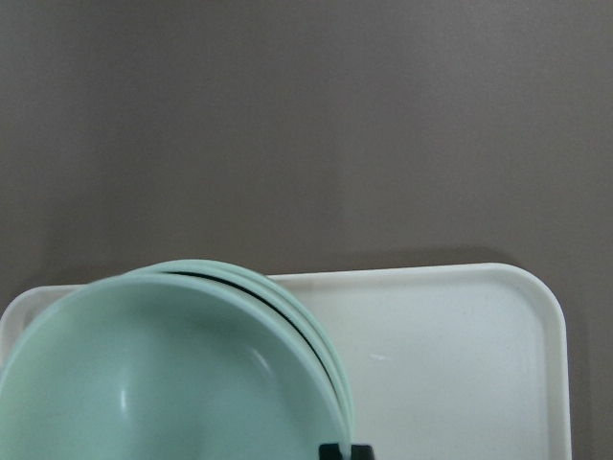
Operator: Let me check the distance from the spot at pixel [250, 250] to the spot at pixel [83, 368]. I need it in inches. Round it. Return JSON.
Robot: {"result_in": 4}
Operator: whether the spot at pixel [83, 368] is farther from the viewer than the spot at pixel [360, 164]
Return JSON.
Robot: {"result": false}
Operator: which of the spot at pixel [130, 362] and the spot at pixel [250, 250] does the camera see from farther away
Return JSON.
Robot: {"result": "spot at pixel [250, 250]"}
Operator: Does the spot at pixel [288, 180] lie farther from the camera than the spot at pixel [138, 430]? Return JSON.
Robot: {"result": true}
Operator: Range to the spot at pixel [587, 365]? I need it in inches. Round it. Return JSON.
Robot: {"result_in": 9}
